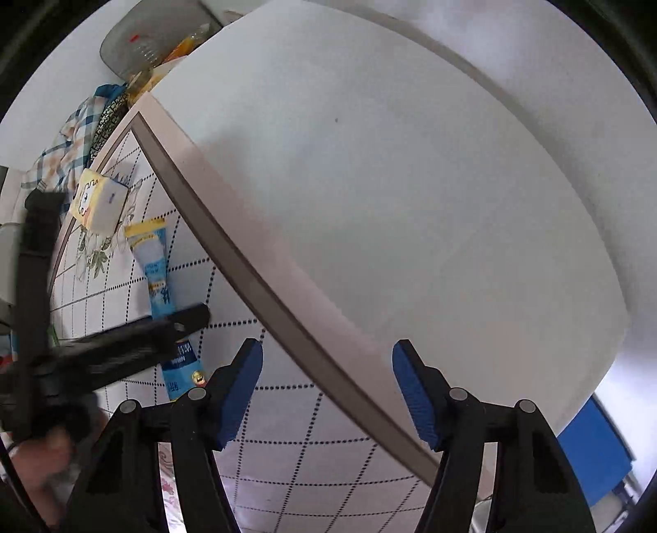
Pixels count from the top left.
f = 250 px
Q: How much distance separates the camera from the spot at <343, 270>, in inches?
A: Around 7.3 in.
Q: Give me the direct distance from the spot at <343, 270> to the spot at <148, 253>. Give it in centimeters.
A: That's roughly 18.0 cm.
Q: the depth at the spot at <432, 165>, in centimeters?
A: The depth is 18.0 cm.
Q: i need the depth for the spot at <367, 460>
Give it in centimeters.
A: The camera is 18.0 cm from the spot at <367, 460>.
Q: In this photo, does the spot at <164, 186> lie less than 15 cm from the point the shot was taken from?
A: Nope.
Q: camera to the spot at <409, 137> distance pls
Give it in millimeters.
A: It's roughly 183 mm from the lens.
